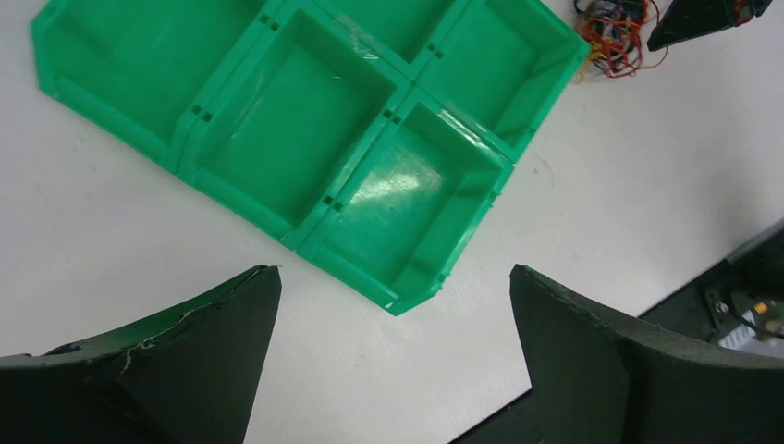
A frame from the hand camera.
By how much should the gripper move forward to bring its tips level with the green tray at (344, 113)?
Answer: 265 millimetres
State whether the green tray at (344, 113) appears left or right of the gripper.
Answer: left
